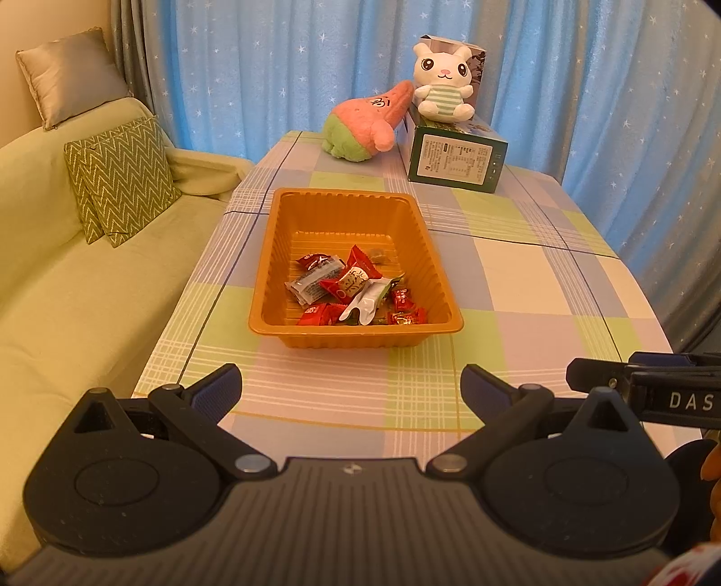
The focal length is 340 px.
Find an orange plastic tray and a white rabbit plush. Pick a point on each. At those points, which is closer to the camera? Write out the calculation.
Orange plastic tray: at (356, 201), depth ≈ 50.6 cm
White rabbit plush: at (444, 81), depth ≈ 57.5 cm
Compare the depths: 50.6 < 57.5
Closer to the camera: orange plastic tray
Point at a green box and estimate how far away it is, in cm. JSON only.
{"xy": [455, 160], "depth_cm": 64.9}
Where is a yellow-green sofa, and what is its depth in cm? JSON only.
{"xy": [68, 293], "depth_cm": 78.5}
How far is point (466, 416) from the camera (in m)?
0.324
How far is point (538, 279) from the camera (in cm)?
49.8
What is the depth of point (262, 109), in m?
1.095
